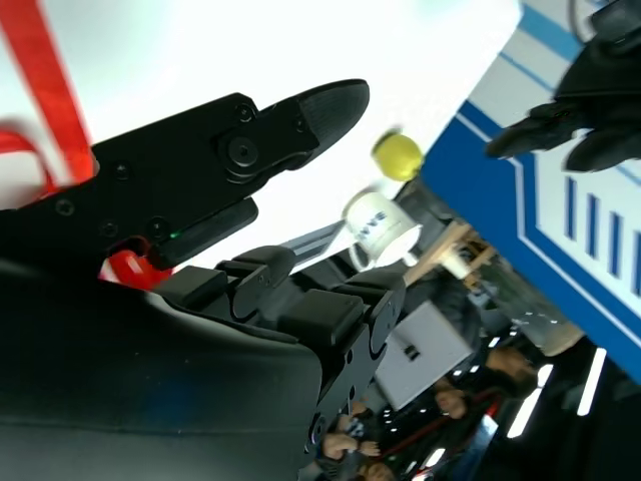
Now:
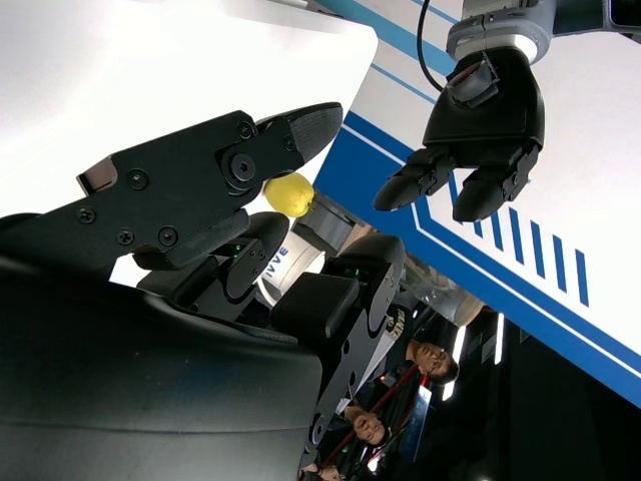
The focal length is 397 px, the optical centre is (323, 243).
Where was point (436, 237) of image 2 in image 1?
[540, 250]
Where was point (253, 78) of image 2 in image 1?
[388, 23]
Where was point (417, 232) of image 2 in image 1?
[518, 241]
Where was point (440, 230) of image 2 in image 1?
[545, 243]
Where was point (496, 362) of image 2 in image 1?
[580, 413]
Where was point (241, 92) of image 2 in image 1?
[374, 35]
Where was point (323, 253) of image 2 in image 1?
[418, 225]
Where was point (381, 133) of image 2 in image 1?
[499, 130]
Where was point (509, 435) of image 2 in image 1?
out of view
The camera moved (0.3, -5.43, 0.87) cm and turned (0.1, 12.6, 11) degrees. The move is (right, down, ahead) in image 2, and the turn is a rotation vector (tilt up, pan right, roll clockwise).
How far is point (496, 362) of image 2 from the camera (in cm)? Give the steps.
In image 1: (580, 413)
Lens distortion: small
With the camera's turn undone = (580, 413) rotated by (-0.1, -12.6, -11) degrees = (494, 356)
Disparity in y = 356 - 362 = -6 px, too small to triangulate
Estimated depth ≈ 420.6 cm
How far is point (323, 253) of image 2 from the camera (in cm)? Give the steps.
In image 1: (418, 225)
Lens distortion: small
With the camera's turn undone = (418, 225) rotated by (-0.1, -12.6, -11) degrees = (325, 217)
Disparity in y = 217 - 253 = -36 px
Pixels from centre = 217 - 243 = -26 px
Depth = (focal length · move down - pixels from centre · move ahead) / disparity = (397 · (-5.43) - (-26) · 0.87) / (-36) = (-2155.71 - (-22.62)) / (-36) = -2133.09 / (-36) = 59.3 cm
